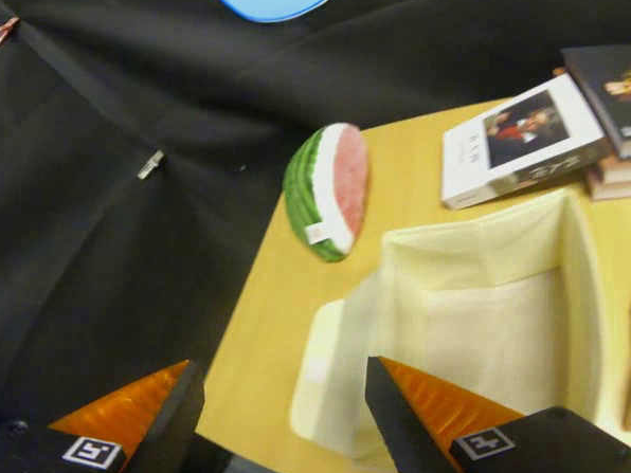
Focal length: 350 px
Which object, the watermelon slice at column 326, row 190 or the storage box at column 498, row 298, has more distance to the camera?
watermelon slice

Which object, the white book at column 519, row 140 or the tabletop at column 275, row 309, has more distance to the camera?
tabletop

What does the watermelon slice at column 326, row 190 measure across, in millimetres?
152

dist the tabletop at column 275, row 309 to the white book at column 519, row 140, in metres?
0.532

